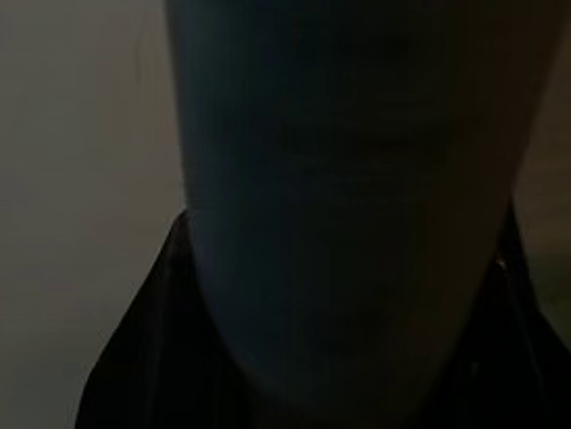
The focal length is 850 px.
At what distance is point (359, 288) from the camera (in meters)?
0.063

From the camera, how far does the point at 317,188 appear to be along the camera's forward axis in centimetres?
5.6

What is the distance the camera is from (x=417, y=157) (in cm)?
5.5

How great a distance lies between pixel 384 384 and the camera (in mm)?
71

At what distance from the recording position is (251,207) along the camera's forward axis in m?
0.059

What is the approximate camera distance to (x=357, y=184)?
56 millimetres

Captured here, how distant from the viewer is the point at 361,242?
59 millimetres
